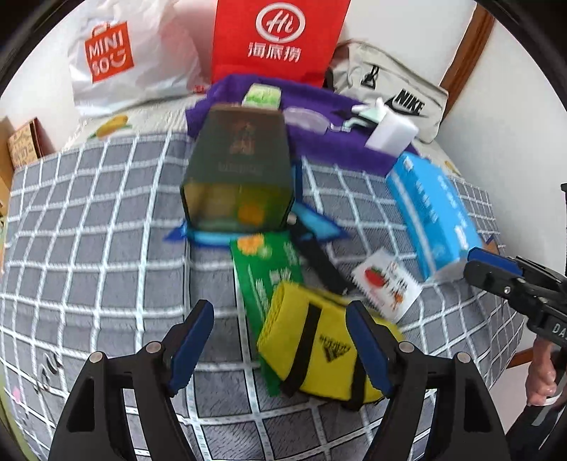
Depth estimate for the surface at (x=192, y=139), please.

21.9 centimetres

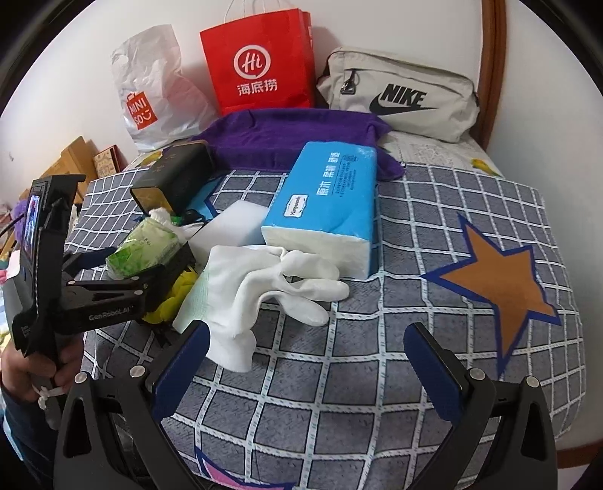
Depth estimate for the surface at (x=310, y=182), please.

20.5 centimetres

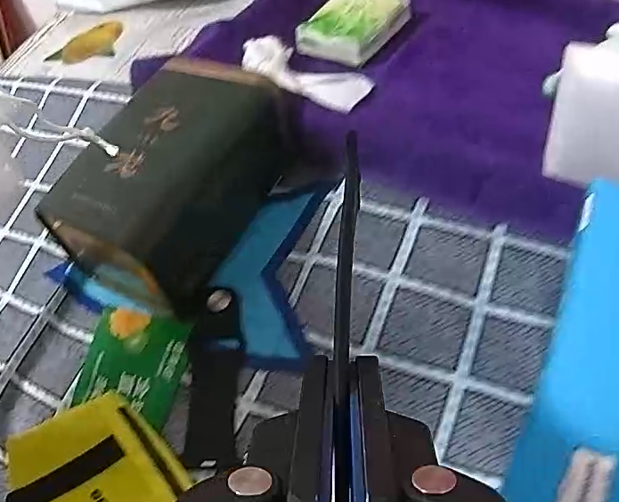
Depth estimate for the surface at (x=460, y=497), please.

7.3 centimetres

